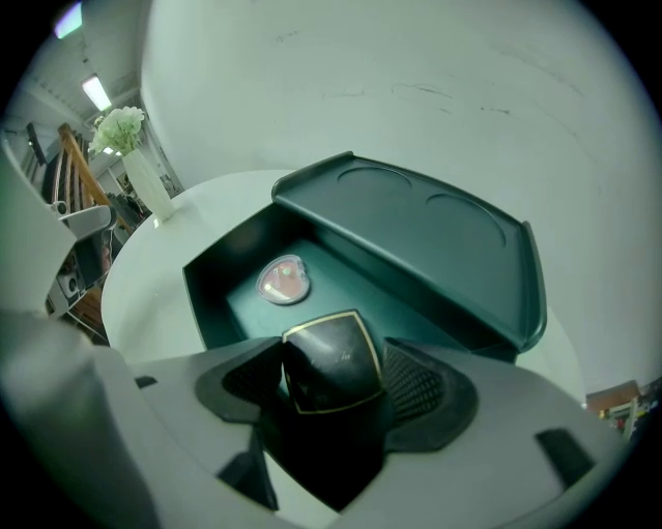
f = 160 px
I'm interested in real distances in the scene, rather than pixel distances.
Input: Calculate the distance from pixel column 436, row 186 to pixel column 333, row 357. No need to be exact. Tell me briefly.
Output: 190 mm
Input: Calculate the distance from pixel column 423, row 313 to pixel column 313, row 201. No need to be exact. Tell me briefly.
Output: 139 mm
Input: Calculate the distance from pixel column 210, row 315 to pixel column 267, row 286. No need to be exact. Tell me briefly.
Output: 60 mm
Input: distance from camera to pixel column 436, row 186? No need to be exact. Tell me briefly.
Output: About 141 mm from the camera.
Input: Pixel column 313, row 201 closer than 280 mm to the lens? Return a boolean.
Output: true
